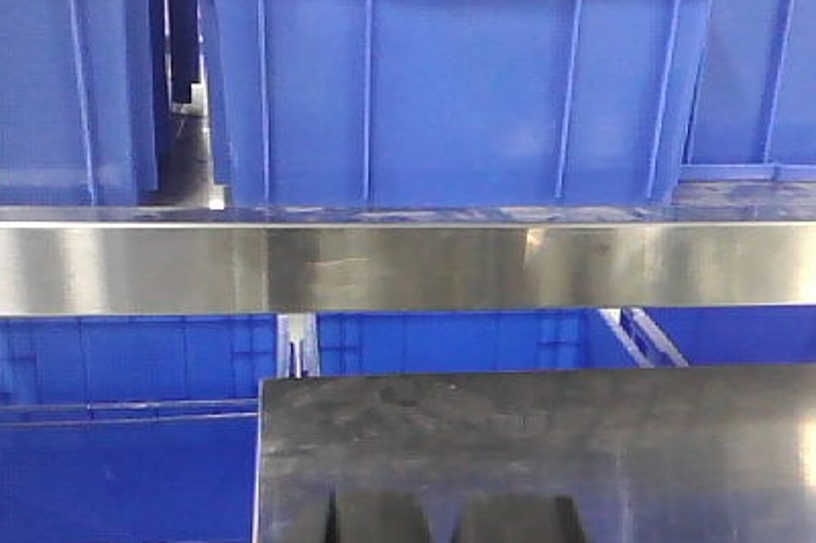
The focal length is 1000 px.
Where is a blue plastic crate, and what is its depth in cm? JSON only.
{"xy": [391, 74], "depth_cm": 64.0}
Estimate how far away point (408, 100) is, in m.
0.649
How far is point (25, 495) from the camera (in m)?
1.098
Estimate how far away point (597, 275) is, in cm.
64.2
